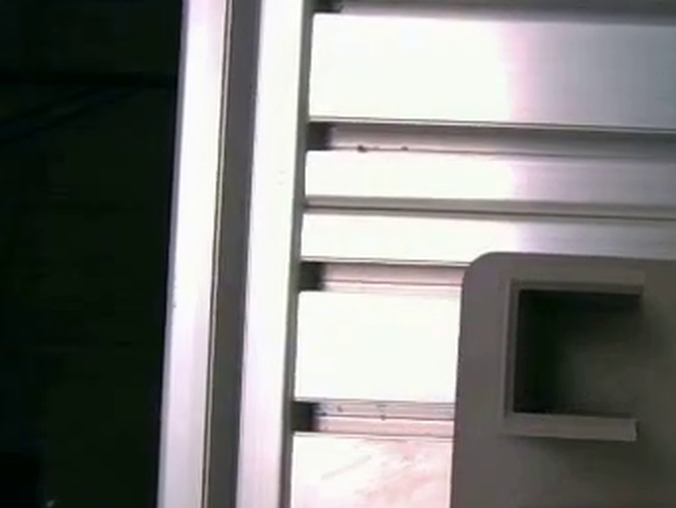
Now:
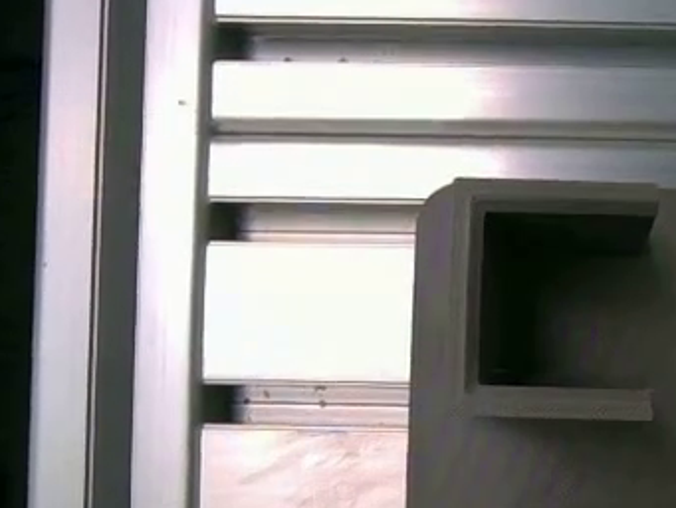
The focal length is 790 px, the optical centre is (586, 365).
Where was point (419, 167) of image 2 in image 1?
[464, 236]
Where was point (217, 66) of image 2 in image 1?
[309, 155]
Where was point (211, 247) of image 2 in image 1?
[301, 296]
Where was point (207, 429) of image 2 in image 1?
[297, 436]
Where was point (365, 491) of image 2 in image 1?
[419, 486]
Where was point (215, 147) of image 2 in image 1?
[306, 218]
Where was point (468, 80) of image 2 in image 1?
[503, 169]
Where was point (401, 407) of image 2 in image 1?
[446, 422]
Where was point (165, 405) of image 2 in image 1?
[265, 418]
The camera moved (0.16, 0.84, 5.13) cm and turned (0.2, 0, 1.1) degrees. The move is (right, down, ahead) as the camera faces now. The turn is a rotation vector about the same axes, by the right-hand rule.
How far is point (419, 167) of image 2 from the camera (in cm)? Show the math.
In image 1: (464, 236)
Lens distortion: small
Corrected for the turn = (464, 236) rotated by (-0.2, 0, -1.1) degrees = (462, 241)
Disparity in y = 241 - 167 = 74 px
Pixels from centre = 241 - 365 = -124 px
Depth = (focal length * move down - pixels from centre * move ahead) / disparity = (790 * 0.84 - (-124) * 5.13) / 74 = (663.6 - (-636.12)) / 74 = 1299.72 / 74 = 17.6 cm
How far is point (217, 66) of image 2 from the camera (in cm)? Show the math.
In image 1: (309, 155)
Lens distortion: small
Corrected for the turn = (309, 155) rotated by (-0.2, 0, -1.1) degrees = (305, 163)
Disparity in y = 163 - 66 = 97 px
Pixels from centre = 163 - 365 = -202 px
Depth = (focal length * move down - pixels from centre * move ahead) / disparity = (790 * 0.84 - (-202) * 5.13) / 97 = (663.6 - (-1036.26)) / 97 = 1699.86 / 97 = 17.5 cm
